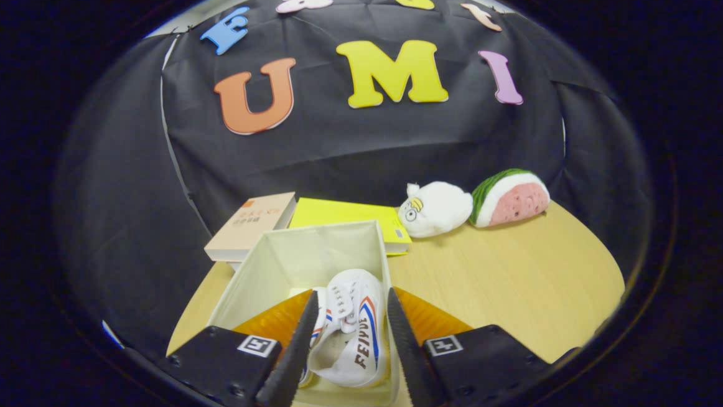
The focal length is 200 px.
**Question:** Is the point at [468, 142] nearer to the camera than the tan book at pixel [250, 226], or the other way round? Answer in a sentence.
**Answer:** Depth-wise, of the tan book at pixel [250, 226] and the point at [468, 142], the nearer is the tan book at pixel [250, 226].

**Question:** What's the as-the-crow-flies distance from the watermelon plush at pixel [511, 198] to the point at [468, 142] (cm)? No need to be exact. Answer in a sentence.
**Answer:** The watermelon plush at pixel [511, 198] and the point at [468, 142] are 36 centimeters apart.

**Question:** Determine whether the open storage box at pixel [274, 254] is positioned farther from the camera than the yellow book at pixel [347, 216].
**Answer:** no

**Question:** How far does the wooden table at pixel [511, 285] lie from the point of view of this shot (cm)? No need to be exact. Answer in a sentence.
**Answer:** In this image, the depth of the wooden table at pixel [511, 285] is roughly 27 centimeters.

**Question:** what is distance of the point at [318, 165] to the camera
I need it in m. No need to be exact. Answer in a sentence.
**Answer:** The z-distance from the camera to the point at [318, 165] is 0.66 meters.

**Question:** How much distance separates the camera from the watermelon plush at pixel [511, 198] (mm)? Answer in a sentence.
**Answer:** Relative to the camera, the watermelon plush at pixel [511, 198] sits at a depth of 408 millimeters.

